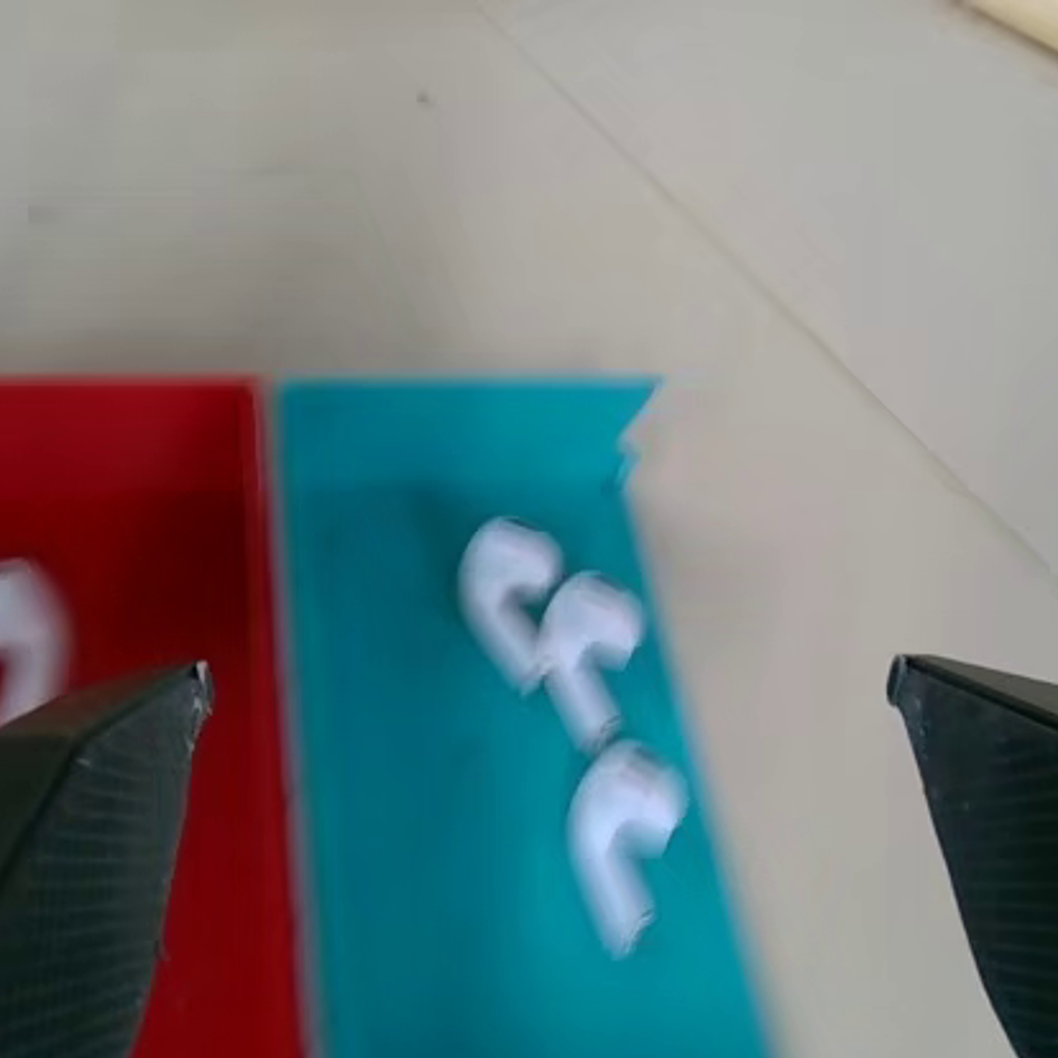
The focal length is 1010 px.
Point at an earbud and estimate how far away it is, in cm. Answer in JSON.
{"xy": [629, 803], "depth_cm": 18.8}
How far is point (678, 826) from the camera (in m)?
0.20
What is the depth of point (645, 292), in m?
0.28
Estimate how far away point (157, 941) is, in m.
0.09
